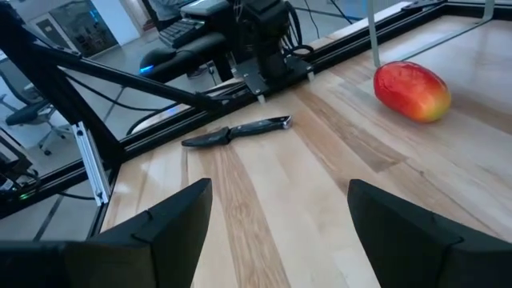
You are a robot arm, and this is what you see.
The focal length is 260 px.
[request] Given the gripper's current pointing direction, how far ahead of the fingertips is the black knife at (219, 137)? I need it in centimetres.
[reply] Around 31.1 centimetres
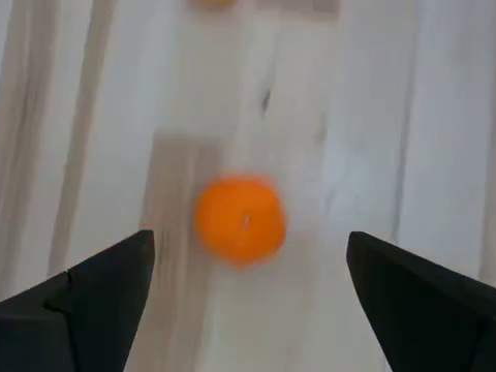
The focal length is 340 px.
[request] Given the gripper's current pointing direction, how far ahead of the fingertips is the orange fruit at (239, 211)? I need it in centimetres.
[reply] Around 3.4 centimetres
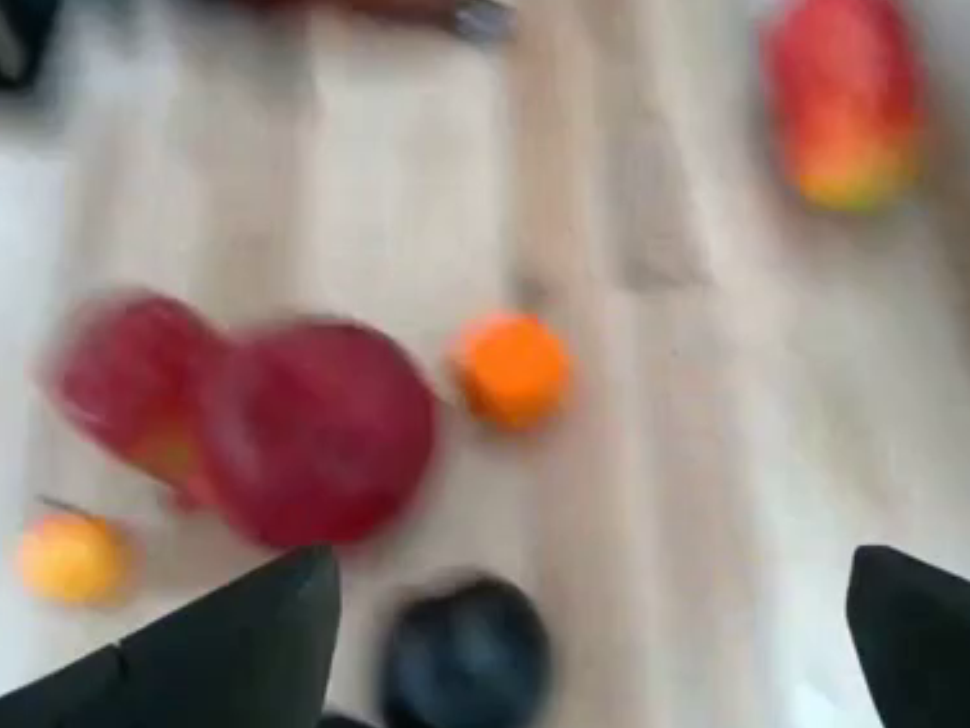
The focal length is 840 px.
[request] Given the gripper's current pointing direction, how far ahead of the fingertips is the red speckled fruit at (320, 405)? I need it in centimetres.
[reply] Around 13.5 centimetres
